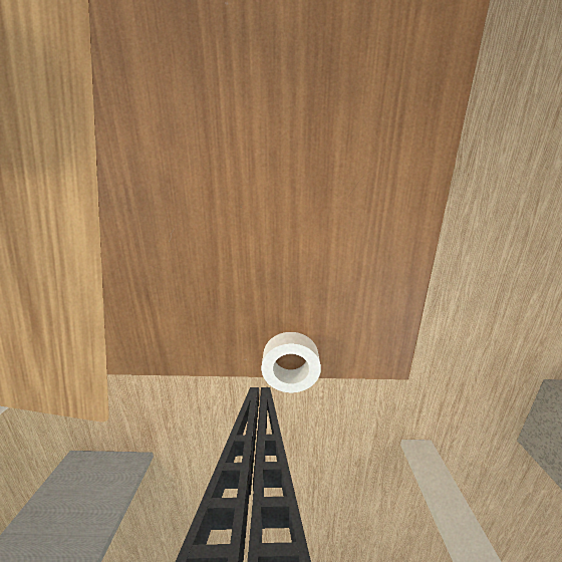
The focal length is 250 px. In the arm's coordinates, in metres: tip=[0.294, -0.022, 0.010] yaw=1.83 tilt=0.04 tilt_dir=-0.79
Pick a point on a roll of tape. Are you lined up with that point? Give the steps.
Roll of tape: at (291, 375)
Where the gripper would land: (272, 300)
Gap right in the image ≈ 0.017 m
Gap up in the image ≈ -0.073 m
Image right, in the arm's axes = (cos(yaw), sin(yaw)) = (cos(1.83), sin(1.83)) = (-0.256, 0.967)
Image up, in the arm's axes = (-sin(yaw), cos(yaw)) = (-0.967, -0.256)
Move = gap right × image right + gap up × image up = 0.017 × (-0.256, 0.967) + (-0.073) × (-0.967, -0.256) = (0.066, 0.035) m
Target = tip + move = (0.294, -0.022) + (0.066, 0.035) = (0.360, 0.013) m
Distance to move = √(0.066² + 0.035²) = 0.075 m
Lined up (within 0.02 m)? 0.075 ≥ 0.02, so no
